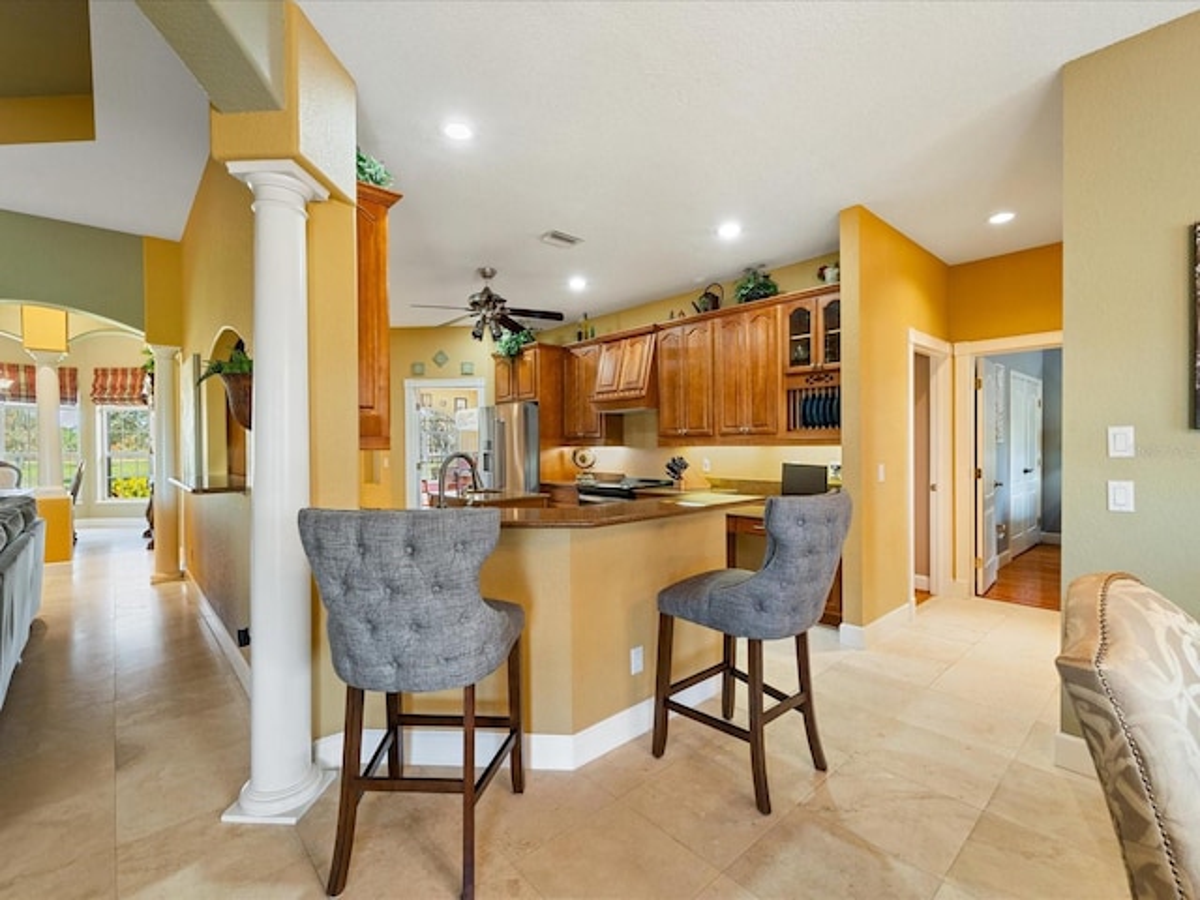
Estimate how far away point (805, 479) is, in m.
4.074
